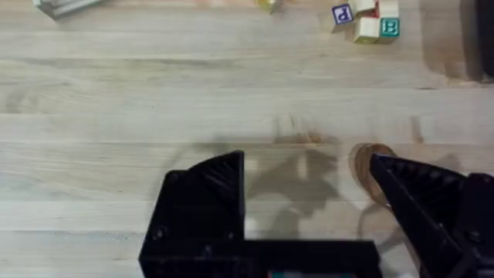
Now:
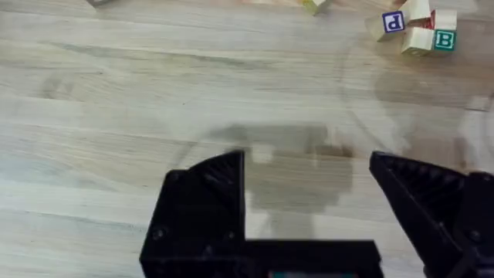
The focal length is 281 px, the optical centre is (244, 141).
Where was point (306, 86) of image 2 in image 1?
[269, 80]
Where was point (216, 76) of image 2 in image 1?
[182, 77]
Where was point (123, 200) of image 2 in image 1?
[98, 208]
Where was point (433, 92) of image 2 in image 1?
[386, 75]
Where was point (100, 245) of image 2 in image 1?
[78, 256]
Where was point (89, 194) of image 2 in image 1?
[62, 206]
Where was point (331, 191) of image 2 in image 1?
[303, 177]
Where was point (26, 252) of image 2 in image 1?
out of view
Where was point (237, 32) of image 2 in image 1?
[199, 34]
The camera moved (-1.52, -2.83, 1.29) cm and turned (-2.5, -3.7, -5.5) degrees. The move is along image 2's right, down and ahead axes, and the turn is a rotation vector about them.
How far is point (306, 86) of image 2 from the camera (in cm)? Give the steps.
Same point in image 1: (269, 80)
Lens distortion: small
Corrected for the turn = (269, 80) rotated by (2.5, 3.7, 5.5) degrees = (294, 70)
Parallax in y = 70 - 86 = -16 px
Pixels from centre = 70 - 141 = -71 px
Depth = (focal length × move down - pixels from centre × move ahead) / parallax = (281 × (-2.83) - (-71) × 1.29) / (-16) = (-795.23 - (-91.59)) / (-16) = -703.64 / (-16) = 44.0 cm
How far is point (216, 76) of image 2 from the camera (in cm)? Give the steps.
Same point in image 1: (182, 77)
Lens distortion: small
Corrected for the turn = (182, 77) rotated by (2.5, 3.7, 5.5) degrees = (207, 60)
Parallax in y = 60 - 76 = -16 px
Pixels from centre = 60 - 141 = -81 px
Depth = (focal length × move down - pixels from centre × move ahead) / parallax = (281 × (-2.83) - (-81) × 1.29) / (-16) = (-795.23 - (-104.49)) / (-16) = -690.74 / (-16) = 43.2 cm
